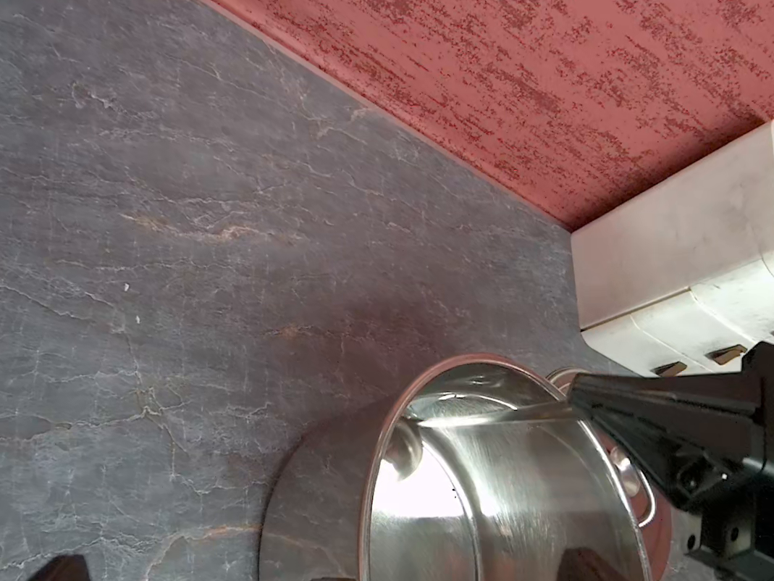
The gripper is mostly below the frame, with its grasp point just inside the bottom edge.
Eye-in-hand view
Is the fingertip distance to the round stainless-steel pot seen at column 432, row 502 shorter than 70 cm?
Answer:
Yes.
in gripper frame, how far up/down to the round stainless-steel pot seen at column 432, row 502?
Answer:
Down: 30.6 cm.
